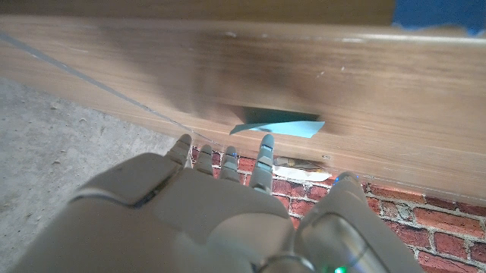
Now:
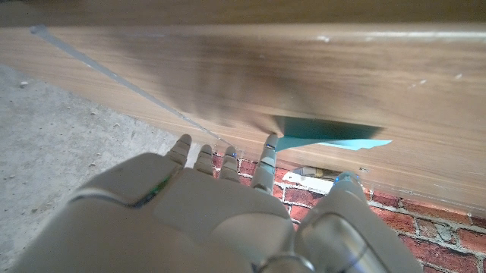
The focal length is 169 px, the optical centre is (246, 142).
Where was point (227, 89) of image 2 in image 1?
[177, 80]
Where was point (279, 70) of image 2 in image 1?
[212, 62]
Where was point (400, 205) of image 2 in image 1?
[368, 190]
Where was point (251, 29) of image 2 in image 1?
[172, 23]
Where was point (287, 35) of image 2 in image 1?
[203, 30]
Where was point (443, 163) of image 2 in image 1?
[378, 146]
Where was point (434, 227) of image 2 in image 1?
[395, 208]
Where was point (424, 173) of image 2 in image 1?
[371, 157]
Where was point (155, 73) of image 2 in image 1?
[104, 64]
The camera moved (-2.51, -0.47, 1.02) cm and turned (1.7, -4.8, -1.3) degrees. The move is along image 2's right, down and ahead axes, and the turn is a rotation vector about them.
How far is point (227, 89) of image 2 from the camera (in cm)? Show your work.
In image 1: (177, 80)
Lens distortion: small
Corrected for the turn = (177, 80) rotated by (-1.7, 4.8, 1.3) degrees = (195, 86)
Parallax in x = 195 − 227 = -32 px
Pixels from centre = 195 − 246 = -51 px
Depth = (focal length × move right − pixels from centre × move ahead) / parallax = (169 × (-2.51) − (-51) × 1.02) / (-32) = (-424.19 − (-52.02)) / (-32) = -372.17 / (-32) = 11.6 cm
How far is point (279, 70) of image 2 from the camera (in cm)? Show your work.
In image 1: (212, 62)
Lens distortion: small, but non-square pixels can throw off triangulation
Depth by eye ≈ 7.9 cm
